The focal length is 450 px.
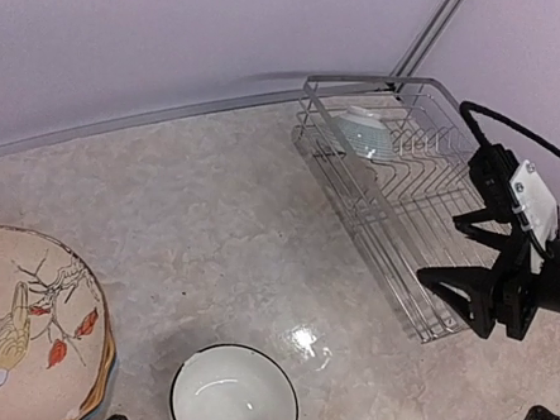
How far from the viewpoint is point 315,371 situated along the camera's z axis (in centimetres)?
47.0

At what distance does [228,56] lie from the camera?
0.636 meters

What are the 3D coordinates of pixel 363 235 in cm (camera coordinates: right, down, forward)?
(11.6, 3.6, 61.6)

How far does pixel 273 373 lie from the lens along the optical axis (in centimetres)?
39.6

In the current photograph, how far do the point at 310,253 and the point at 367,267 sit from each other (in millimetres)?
82

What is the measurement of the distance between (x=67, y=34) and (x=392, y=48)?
61.9 centimetres

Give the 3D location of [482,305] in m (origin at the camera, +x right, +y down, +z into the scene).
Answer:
(0.145, 0.069, 0.295)

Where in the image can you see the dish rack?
(411,216)

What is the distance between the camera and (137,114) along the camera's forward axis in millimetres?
624

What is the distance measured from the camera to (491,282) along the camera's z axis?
0.942 feet

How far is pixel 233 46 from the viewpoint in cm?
62.3

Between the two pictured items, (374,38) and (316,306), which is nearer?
(316,306)

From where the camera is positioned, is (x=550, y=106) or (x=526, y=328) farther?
(x=550, y=106)

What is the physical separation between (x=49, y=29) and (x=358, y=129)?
0.406 meters

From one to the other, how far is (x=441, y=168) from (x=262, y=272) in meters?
0.438

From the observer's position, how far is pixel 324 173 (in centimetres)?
66.4

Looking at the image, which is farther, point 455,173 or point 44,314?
point 455,173

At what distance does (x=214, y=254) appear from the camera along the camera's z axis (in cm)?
51.8
